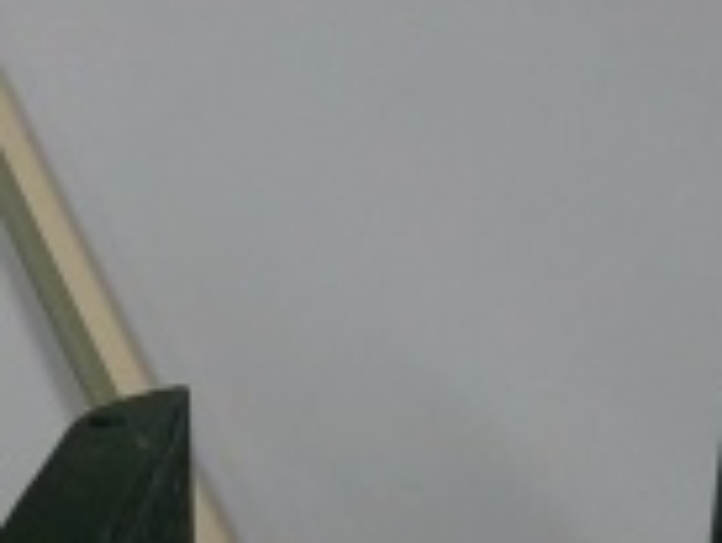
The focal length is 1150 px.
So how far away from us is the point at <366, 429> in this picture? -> 23.3 cm
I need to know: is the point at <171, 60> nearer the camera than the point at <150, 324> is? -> Nope
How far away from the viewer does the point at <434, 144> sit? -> 28.1 cm
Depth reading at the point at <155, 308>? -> 24.5 cm
